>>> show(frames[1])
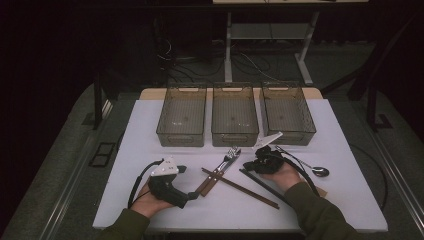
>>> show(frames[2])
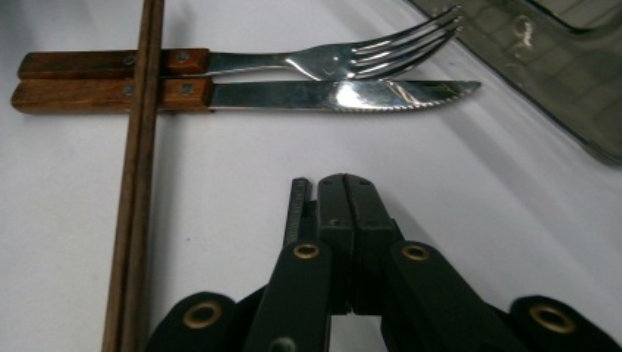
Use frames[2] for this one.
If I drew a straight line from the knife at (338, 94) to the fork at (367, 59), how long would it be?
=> 0.8in
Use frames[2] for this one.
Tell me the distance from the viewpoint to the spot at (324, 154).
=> 4.9in
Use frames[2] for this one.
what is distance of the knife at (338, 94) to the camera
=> 5.0in
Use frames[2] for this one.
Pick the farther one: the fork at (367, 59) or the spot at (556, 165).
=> The fork at (367, 59)
